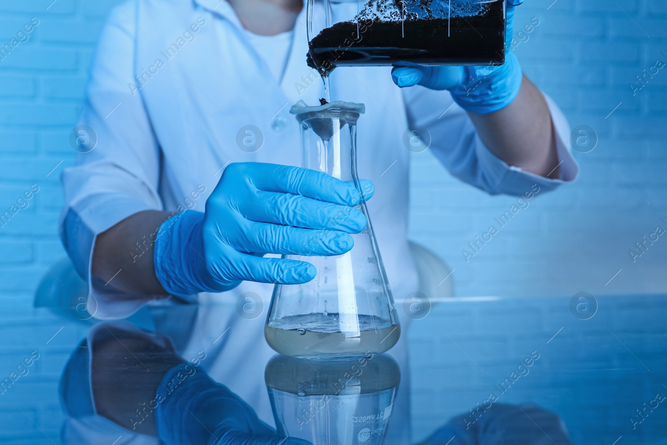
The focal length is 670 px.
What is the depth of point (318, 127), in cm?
37.7
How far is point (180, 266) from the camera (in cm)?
49.6
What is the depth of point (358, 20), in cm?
38.3
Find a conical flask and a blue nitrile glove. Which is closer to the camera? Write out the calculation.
Conical flask: pixel (338, 279), depth: about 37.9 cm
Blue nitrile glove: pixel (259, 228), depth: about 42.0 cm
Compare the depths: 37.9 < 42.0
Answer: conical flask
